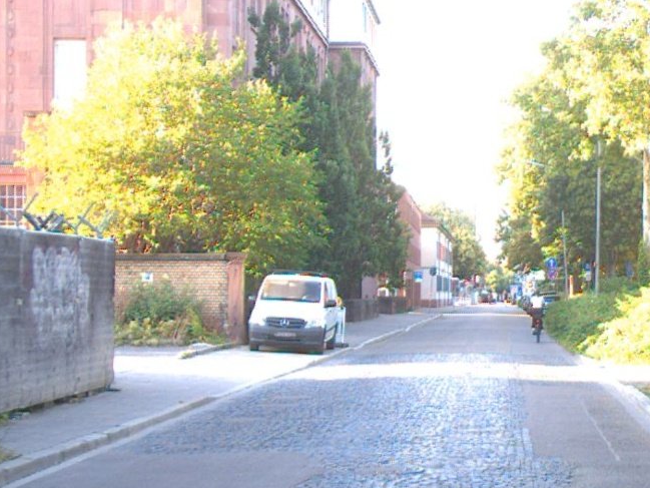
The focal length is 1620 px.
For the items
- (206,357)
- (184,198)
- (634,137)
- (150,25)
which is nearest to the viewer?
(206,357)

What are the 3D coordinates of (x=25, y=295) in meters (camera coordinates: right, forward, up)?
(-3.57, 20.16, -0.59)

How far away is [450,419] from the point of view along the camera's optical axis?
70.1 feet

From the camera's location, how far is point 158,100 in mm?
43830

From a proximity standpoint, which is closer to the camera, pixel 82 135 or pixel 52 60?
pixel 82 135

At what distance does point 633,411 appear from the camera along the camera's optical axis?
911 inches

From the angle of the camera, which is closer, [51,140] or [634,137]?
[51,140]

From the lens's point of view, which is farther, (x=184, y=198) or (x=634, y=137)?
(x=634, y=137)

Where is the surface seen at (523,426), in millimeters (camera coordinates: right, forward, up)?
(2471, 20055, -2176)

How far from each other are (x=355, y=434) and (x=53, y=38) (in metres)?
39.0

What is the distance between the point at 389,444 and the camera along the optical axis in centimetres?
1783

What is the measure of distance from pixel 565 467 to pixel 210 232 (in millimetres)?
29848

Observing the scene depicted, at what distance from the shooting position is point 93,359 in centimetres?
2325

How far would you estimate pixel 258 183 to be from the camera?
146ft

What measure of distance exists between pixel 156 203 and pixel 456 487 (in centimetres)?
2985

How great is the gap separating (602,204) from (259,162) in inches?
992

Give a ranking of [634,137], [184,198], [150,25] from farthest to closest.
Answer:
1. [150,25]
2. [634,137]
3. [184,198]

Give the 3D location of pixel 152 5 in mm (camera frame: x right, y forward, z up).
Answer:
(-5726, 55875, 7641)

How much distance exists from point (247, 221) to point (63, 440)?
27.1 m

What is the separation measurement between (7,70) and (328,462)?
4197cm

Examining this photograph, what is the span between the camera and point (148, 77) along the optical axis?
1716 inches

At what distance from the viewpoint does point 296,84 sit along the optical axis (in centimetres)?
5907

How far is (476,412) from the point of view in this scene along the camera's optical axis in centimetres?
2268
